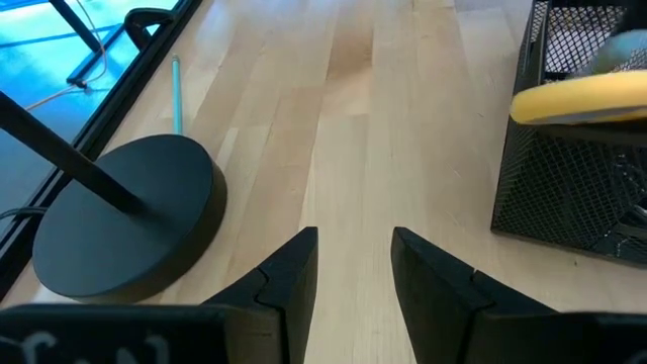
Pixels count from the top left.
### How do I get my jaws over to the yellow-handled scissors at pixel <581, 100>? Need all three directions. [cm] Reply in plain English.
About 9.8 cm to the right, 4.2 cm up and 4.5 cm forward.

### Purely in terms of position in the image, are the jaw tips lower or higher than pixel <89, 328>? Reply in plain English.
The jaw tips are higher in the image.

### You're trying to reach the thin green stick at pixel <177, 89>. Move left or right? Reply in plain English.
I'd say left.

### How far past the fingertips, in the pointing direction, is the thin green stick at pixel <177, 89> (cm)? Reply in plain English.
That'd be 31.0 cm.

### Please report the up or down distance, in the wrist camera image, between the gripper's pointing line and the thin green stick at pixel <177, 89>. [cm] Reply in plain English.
Looks like 3.0 cm up.

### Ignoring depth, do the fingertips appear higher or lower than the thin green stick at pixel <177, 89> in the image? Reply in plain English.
In the image, the fingertips appear lower than the thin green stick at pixel <177, 89>.

